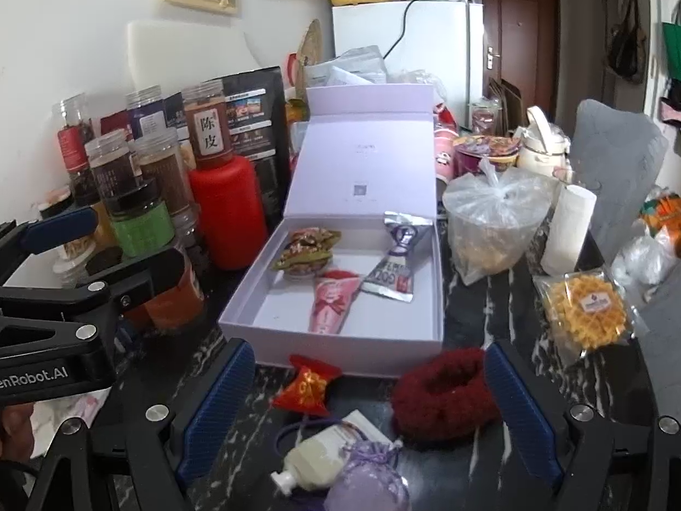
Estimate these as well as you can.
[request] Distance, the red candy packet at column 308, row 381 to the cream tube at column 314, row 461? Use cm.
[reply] 7.4 centimetres
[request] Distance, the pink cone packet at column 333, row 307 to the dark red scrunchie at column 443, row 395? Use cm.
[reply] 17.9 centimetres
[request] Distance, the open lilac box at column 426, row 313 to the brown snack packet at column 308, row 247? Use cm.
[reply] 16.7 centimetres
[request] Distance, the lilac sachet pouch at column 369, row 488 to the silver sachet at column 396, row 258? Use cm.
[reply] 27.7 centimetres
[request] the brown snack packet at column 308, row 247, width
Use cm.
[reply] 6.0 centimetres
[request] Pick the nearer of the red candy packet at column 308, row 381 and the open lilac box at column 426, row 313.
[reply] the red candy packet
